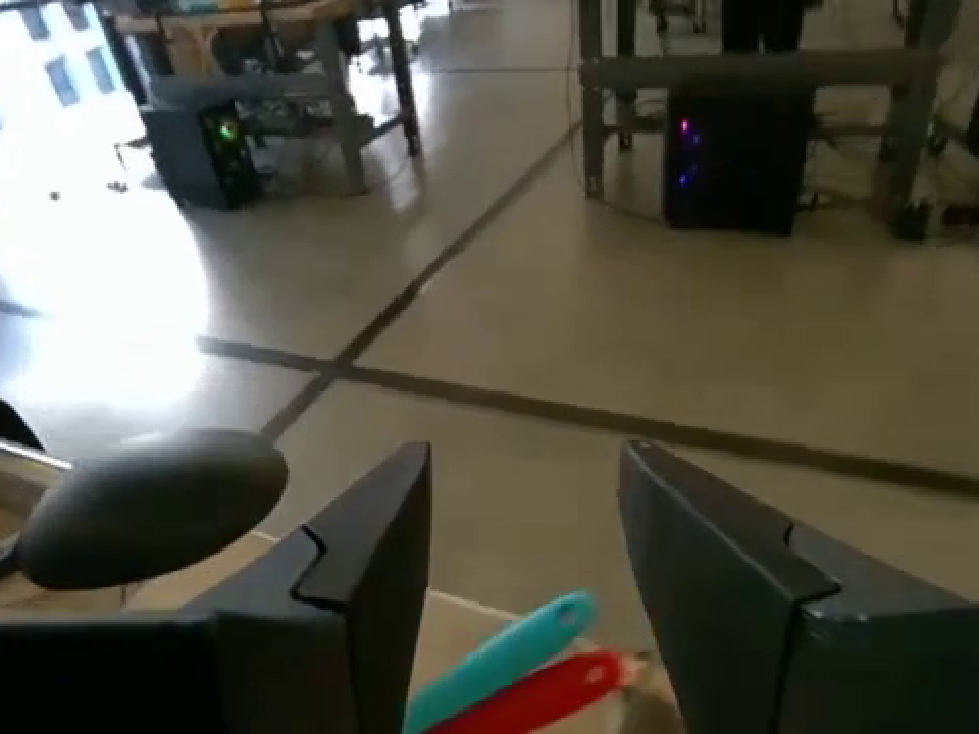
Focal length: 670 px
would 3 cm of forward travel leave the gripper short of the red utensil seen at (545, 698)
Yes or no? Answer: yes
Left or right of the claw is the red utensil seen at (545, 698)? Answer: right
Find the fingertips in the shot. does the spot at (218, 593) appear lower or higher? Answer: lower
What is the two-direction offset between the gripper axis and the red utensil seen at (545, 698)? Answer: right 1.3 cm and down 12.7 cm
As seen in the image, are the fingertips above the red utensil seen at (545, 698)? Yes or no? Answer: yes
